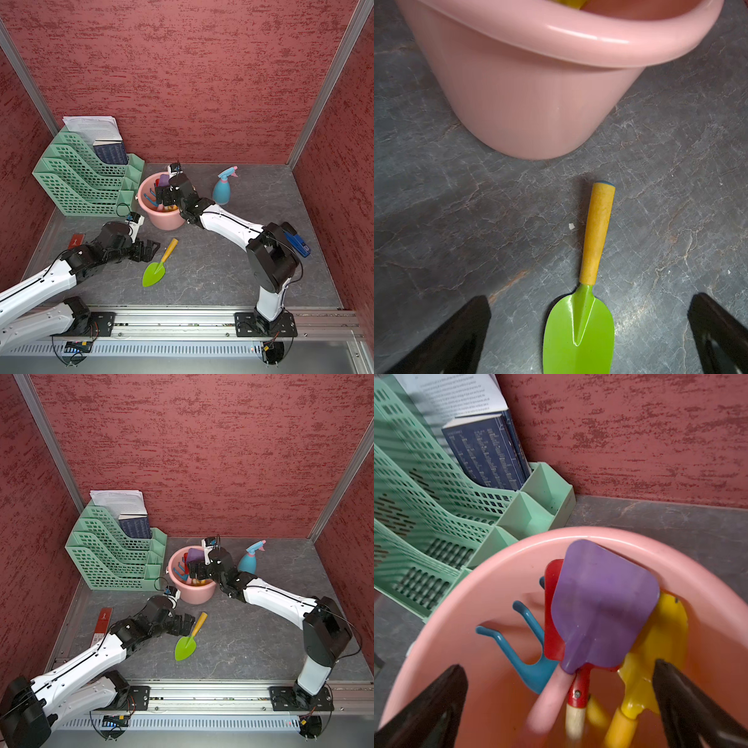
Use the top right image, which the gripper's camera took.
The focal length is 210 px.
Which way is the green trowel located at (579, 333) from the fingertips, left or right, and how far?
Answer: left: 0.010 m
Which way is the bucket located at (525, 97) from the fingertips, left or right, and how far?
Answer: left: 0.038 m
How far does the TCP still need to travel forward to reach the level of the green trowel located at (579, 333)?
Answer: about 0.063 m
Looking down the gripper's axis, how far ahead of the tips is the bucket located at (525, 97)?
Answer: about 0.072 m
wrist view, how much up or down to line the jaws with the bucket located at (525, 97)?
Answer: up: 0.075 m
